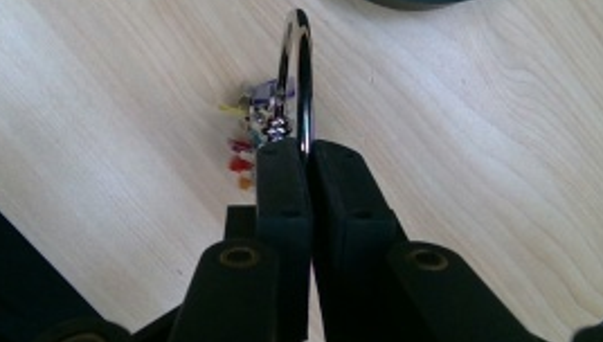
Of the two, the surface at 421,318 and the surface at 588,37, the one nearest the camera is the surface at 421,318.
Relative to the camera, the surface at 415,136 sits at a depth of 30 cm.
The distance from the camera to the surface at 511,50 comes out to 30 cm.
